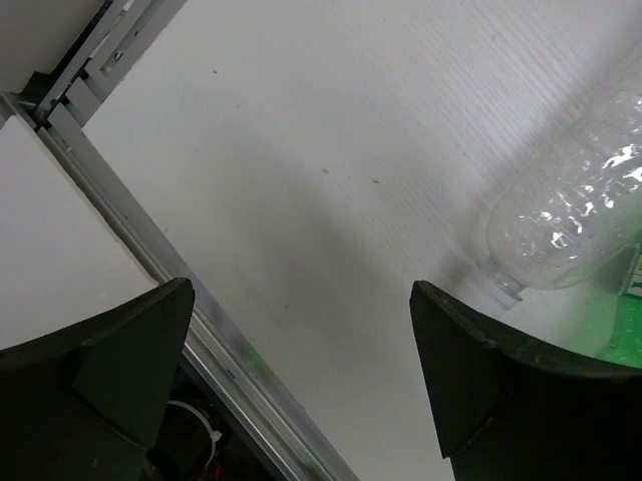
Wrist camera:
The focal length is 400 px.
Of the surface at x=144, y=48 and the surface at x=76, y=394, which has the smaller depth?
the surface at x=76, y=394

How much is the distance from the surface at x=144, y=48 to the surface at x=603, y=94?
31.2 cm

Measure the surface at x=583, y=99 to the surface at x=377, y=29, straight line.
12.9 cm

Roughly how far is the surface at x=441, y=79 from the surface at x=517, y=335 in the actual scene?
19.9 cm

Which is farther out, the surface at x=517, y=335 or the surface at x=377, y=29?
the surface at x=377, y=29

Is it the case that the surface at x=441, y=79 lies farther from the camera than the surface at x=603, y=94? Yes or no?
yes

